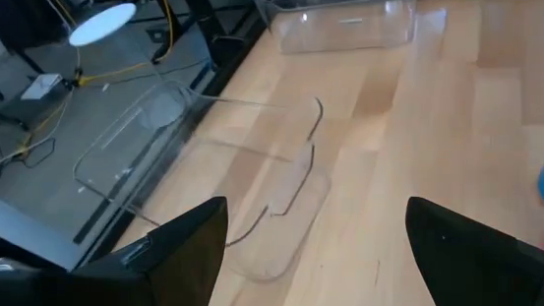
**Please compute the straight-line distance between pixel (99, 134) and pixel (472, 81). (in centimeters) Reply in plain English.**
I'd say 234.7 cm.

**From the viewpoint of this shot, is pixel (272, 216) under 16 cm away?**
Nope

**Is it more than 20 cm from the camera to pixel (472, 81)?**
Yep

